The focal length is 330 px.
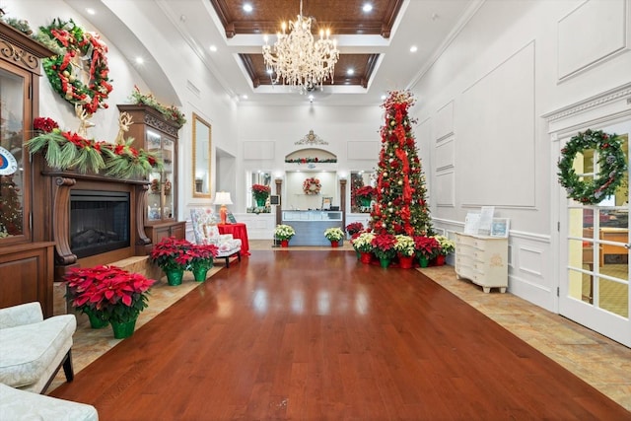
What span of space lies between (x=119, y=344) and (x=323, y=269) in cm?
374

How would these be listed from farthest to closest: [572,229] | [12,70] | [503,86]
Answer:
[503,86] > [572,229] > [12,70]

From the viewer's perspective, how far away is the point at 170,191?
19.7 ft

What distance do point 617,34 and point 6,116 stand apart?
212 inches

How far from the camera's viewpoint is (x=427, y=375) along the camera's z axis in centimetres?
238

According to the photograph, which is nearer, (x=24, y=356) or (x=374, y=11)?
(x=24, y=356)

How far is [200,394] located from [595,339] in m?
3.35

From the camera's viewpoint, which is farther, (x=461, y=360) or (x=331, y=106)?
(x=331, y=106)

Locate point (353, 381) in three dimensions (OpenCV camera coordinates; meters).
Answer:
(0.26, 1.19, 2.30)

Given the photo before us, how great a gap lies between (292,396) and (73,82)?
427cm

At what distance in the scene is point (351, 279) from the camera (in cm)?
533

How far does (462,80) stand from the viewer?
583 centimetres

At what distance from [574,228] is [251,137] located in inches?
360

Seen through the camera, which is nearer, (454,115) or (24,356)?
(24,356)

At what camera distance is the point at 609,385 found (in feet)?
7.28

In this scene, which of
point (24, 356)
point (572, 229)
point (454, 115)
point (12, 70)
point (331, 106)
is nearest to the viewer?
point (24, 356)

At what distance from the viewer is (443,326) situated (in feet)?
10.8

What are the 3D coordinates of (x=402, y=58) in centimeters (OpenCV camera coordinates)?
(195, -340, 738)

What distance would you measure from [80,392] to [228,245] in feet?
13.9

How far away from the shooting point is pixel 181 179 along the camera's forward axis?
255 inches

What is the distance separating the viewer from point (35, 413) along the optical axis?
1058 mm

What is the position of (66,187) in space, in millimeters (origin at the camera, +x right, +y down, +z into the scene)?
(-2515, -229, 3332)

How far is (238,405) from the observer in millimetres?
2016
